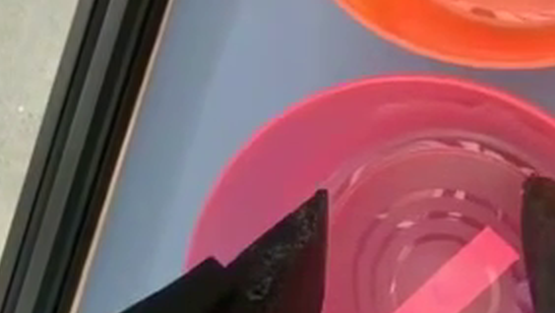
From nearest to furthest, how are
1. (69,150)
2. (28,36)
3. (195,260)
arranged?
1. (195,260)
2. (69,150)
3. (28,36)

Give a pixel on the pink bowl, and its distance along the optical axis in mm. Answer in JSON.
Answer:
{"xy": [290, 162], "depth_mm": 173}

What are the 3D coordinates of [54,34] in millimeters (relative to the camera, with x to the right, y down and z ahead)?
(-452, -252, 1344)

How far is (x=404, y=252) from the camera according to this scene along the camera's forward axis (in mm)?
186

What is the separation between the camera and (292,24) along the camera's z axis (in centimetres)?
20.1

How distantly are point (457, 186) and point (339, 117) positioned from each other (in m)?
0.043

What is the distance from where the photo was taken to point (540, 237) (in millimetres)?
93

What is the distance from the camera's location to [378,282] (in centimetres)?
19.0

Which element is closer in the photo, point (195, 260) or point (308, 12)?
point (195, 260)

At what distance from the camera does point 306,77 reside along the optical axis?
0.656 ft

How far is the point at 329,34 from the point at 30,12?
51.79 inches

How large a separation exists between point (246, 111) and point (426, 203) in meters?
0.066

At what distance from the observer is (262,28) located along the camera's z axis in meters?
0.206

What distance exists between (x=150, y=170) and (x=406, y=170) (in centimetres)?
9.3

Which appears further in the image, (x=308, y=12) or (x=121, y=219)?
(x=121, y=219)

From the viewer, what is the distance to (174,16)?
0.220 meters

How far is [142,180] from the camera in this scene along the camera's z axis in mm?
230

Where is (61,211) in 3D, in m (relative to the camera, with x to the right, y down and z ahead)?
(-0.073, 0.018, 0.231)
